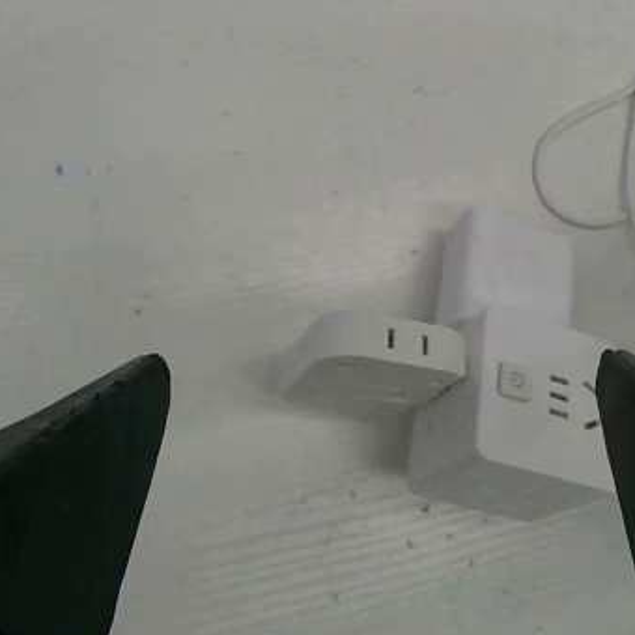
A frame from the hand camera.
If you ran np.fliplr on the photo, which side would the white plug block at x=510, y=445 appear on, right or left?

left

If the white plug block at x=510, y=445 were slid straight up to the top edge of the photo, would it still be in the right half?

yes

